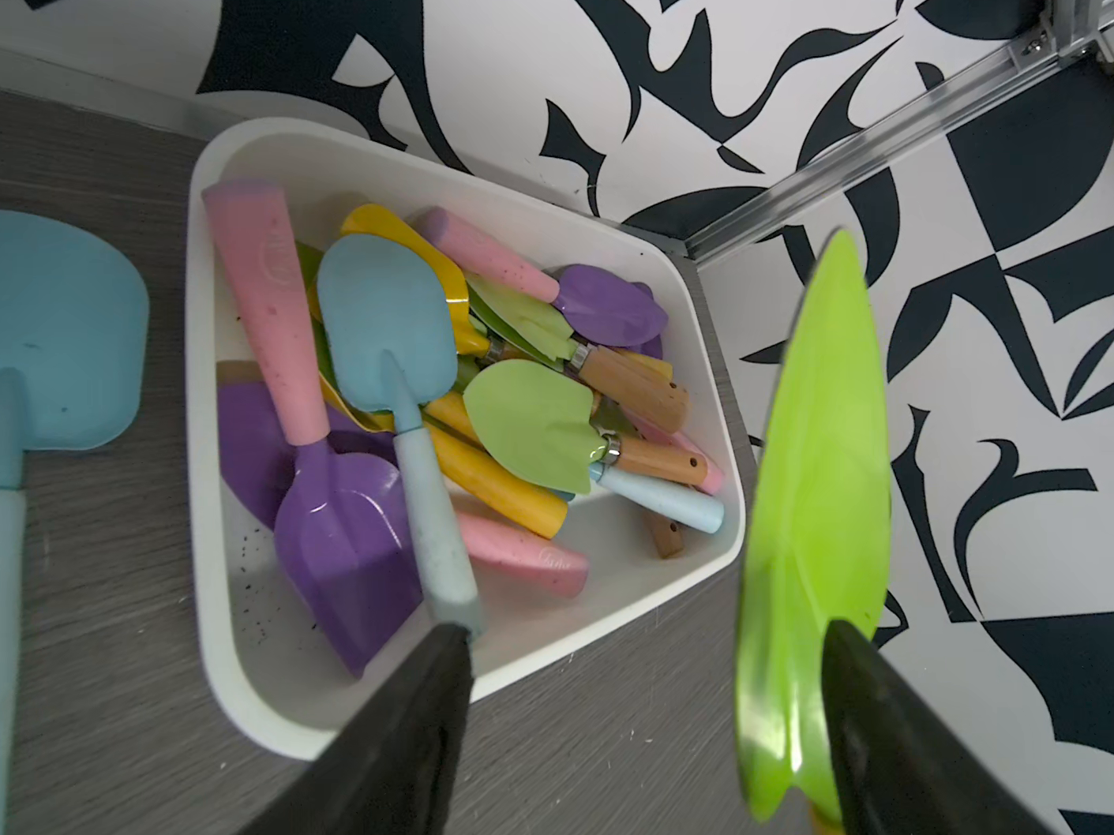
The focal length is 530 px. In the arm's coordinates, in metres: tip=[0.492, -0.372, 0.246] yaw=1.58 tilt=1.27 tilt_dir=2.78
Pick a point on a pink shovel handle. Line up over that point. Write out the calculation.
Pink shovel handle: pixel (246, 217)
Spot straight below the gripper: (294, 705)
Offset right in the image ≈ -0.076 m
Offset up in the image ≈ 0.140 m
Image right, in the arm's axes = (cos(yaw), sin(yaw)) = (cos(1.58), sin(1.58)) = (-0.009, 1.000)
Image up, in the arm's axes = (-sin(yaw), cos(yaw)) = (-1.000, -0.009)
Move = offset right × image right + offset up × image up = -0.076 × (-0.009, 1.000) + 0.140 × (-1.000, -0.009) = (-0.139, -0.077) m
Goal = tip + move = (0.492, -0.372) + (-0.139, -0.077) = (0.353, -0.449) m
Length of the move = √((-0.139)² + (-0.077)²) = 0.159 m
Lined up already (within 0.02 m)? 0.159 ≥ 0.02, so no
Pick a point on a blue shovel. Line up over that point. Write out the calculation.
Blue shovel: pixel (5, 305)
Spot straight below the gripper: (294, 705)
Offset right in the image ≈ -0.122 m
Offset up in the image ≈ 0.115 m
Image right, in the arm's axes = (cos(yaw), sin(yaw)) = (cos(1.58), sin(1.58)) = (-0.009, 1.000)
Image up, in the arm's axes = (-sin(yaw), cos(yaw)) = (-1.000, -0.009)
Move = offset right × image right + offset up × image up = -0.122 × (-0.009, 1.000) + 0.115 × (-1.000, -0.009) = (-0.114, -0.123) m
Goal = tip + move = (0.492, -0.372) + (-0.114, -0.123) = (0.378, -0.495) m
Length of the move = √((-0.114)² + (-0.123)²) = 0.168 m
Lined up already (within 0.02 m)? 0.168 ≥ 0.02, so no
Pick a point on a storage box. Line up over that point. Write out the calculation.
Storage box: pixel (336, 170)
Spot straight below the gripper: (294, 705)
Offset right in the image ≈ -0.054 m (measured parallel to the ground, though from here the point appears right of the landing spot)
Offset up in the image ≈ 0.212 m
Image right, in the arm's axes = (cos(yaw), sin(yaw)) = (cos(1.58), sin(1.58)) = (-0.009, 1.000)
Image up, in the arm's axes = (-sin(yaw), cos(yaw)) = (-1.000, -0.009)
Move = offset right × image right + offset up × image up = -0.054 × (-0.009, 1.000) + 0.212 × (-1.000, -0.009) = (-0.212, -0.056) m
Goal = tip + move = (0.492, -0.372) + (-0.212, -0.056) = (0.280, -0.428) m
Length of the move = √((-0.212)² + (-0.056)²) = 0.219 m
Lined up already (within 0.02 m)? 0.219 ≥ 0.02, so no
